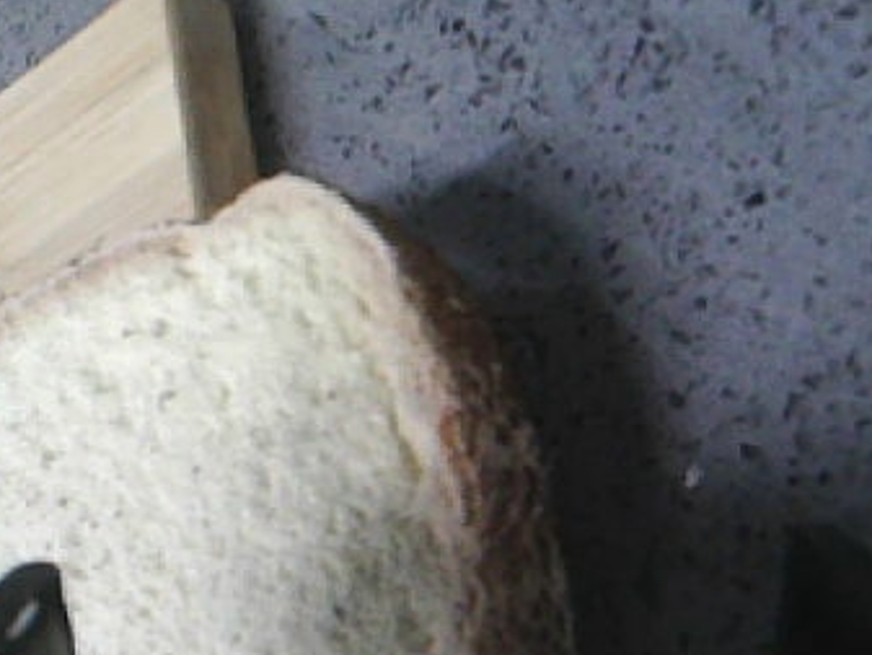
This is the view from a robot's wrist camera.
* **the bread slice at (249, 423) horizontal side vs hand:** Left
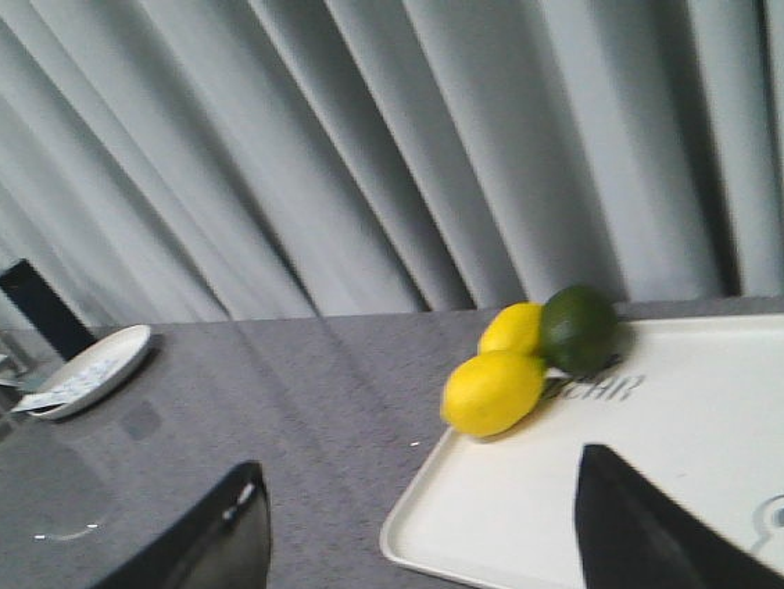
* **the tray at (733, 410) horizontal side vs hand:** Right
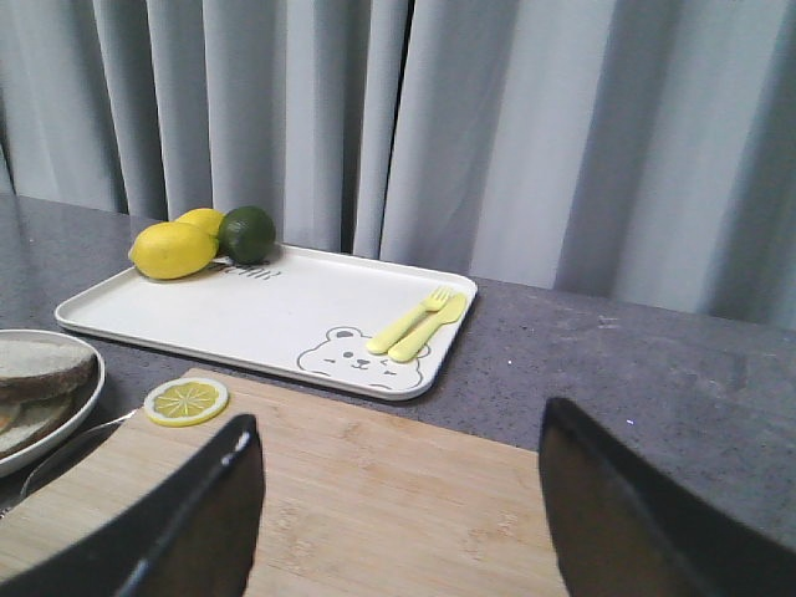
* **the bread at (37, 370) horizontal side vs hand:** Left
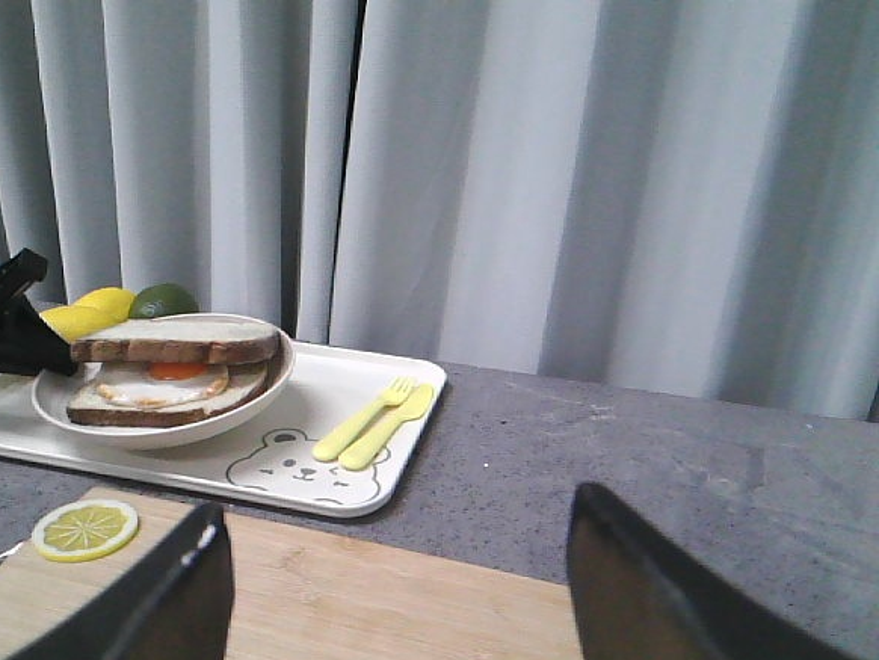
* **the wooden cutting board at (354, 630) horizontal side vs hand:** Left
